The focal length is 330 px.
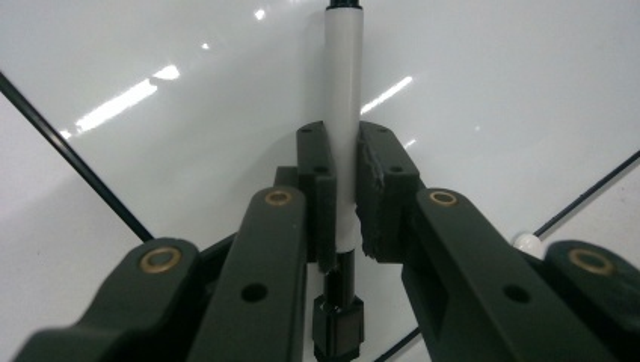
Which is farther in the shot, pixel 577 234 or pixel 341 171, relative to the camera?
pixel 577 234

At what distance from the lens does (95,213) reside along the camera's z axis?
203mm

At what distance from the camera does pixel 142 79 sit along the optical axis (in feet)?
0.30

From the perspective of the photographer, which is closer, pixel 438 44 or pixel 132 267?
pixel 132 267

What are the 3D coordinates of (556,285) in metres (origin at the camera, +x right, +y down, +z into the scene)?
(0.044, 0.019, 0.060)

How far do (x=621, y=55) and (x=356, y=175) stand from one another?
129 mm

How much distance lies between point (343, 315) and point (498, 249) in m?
0.06

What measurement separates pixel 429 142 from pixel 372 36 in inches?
1.65

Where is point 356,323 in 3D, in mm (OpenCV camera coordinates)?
(12, 47, 109)

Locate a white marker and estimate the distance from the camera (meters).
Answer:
[343, 113], 0.097 meters

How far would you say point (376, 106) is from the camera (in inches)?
4.38

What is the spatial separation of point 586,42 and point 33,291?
0.995ft

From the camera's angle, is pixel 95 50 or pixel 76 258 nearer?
pixel 95 50

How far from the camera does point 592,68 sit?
133 mm

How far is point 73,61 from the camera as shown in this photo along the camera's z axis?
87 millimetres

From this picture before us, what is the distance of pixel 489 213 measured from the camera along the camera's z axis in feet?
0.44

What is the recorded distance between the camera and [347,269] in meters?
0.11

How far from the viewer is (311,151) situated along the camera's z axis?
3.47 inches
